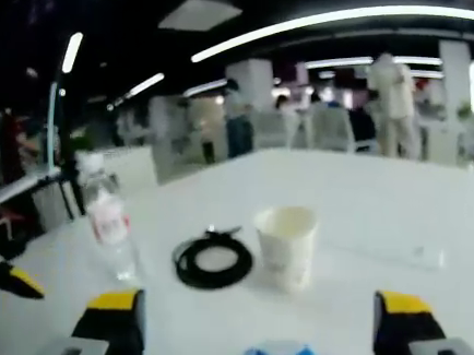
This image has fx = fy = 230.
Does the paper cup have a width below 40 millimeters?
Answer:
no
Give the horizontal direction the bottle has to move in to be centred in the image.
Answer:
right
Against the bottle, is the paper cup positioned right or left in this shot?
Answer:
right
